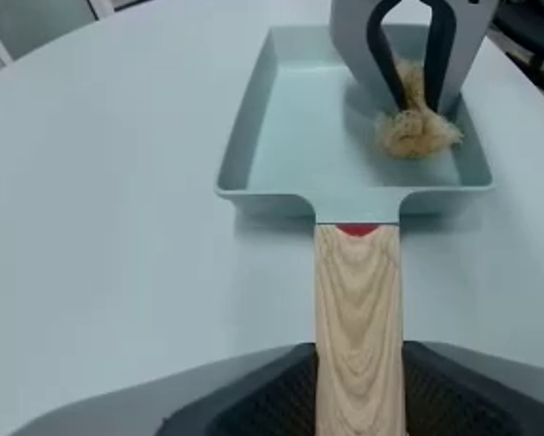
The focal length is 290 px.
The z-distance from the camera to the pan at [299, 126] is 227 mm.
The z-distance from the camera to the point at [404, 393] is 91 mm.
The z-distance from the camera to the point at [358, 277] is 124 mm.
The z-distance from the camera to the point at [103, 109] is 302 mm.
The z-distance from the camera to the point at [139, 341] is 168 mm.
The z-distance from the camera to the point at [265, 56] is 240 mm.
